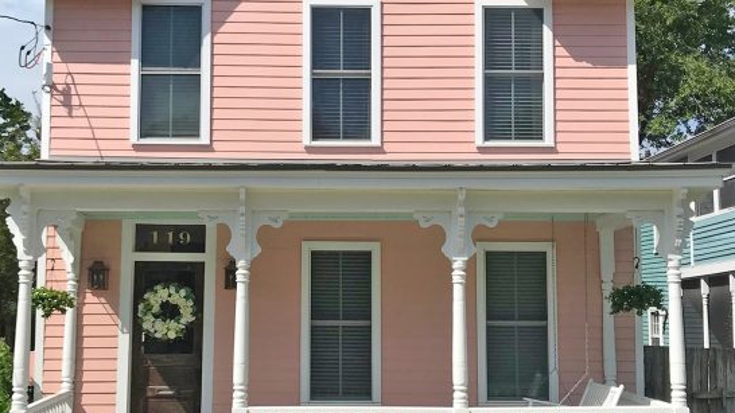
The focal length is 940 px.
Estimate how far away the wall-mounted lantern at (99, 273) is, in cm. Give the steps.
Edges: (98, 260), (98, 290)
True span ≈ 36.2 cm
Apparent span = 290 - 260 = 30 px
Distance from the camera = focal length * true span / apparent span = 940 * 36.2 / 30 = 1134.3 cm
